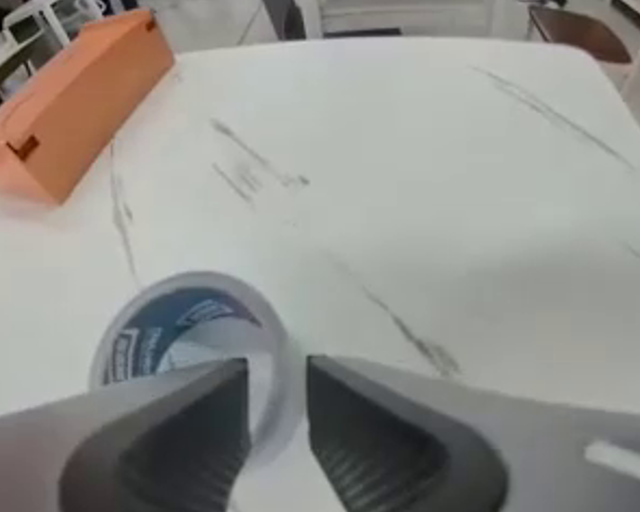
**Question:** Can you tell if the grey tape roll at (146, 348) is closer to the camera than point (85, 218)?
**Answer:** Yes.

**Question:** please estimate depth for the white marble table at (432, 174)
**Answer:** 0.219 m.

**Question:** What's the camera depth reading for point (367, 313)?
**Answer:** 0.178 m.

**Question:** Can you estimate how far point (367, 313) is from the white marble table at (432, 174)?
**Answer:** 0.108 m.

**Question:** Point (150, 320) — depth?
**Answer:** 0.148 m.

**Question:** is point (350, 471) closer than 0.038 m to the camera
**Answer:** No.

